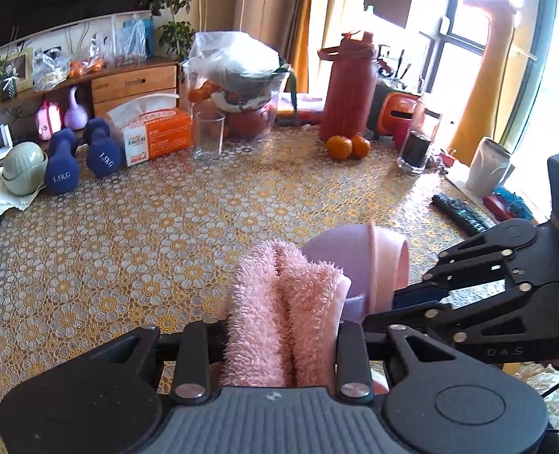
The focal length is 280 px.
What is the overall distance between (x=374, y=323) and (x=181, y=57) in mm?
1808

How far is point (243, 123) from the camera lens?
1.757 feet

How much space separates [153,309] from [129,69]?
153.6cm

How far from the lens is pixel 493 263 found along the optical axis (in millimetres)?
149

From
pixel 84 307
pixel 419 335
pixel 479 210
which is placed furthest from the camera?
pixel 479 210

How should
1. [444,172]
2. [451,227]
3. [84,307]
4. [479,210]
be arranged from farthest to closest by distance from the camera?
[444,172], [479,210], [451,227], [84,307]

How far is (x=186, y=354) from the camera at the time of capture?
2.84 inches

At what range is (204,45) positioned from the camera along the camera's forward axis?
1.332ft

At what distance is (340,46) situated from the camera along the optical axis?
48.8cm

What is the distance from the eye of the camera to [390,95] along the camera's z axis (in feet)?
1.98

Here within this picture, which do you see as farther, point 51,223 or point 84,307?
point 51,223

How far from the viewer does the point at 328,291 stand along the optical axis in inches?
4.19

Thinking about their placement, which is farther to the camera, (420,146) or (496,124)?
(496,124)

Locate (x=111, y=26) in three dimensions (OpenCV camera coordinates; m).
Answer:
(-0.991, -1.226, 1.147)

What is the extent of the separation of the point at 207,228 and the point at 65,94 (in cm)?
154.9

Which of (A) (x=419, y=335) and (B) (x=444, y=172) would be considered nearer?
(A) (x=419, y=335)

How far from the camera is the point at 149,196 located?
1.240ft

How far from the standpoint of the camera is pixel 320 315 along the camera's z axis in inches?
3.86

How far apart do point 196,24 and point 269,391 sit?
1946 mm

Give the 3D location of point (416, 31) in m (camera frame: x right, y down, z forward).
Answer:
(1.229, -1.770, 1.853)

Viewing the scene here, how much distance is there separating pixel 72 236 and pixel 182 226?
15.4cm

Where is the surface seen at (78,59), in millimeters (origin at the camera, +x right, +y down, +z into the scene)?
(-1160, -1004, 1111)

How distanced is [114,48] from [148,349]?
5.893 ft
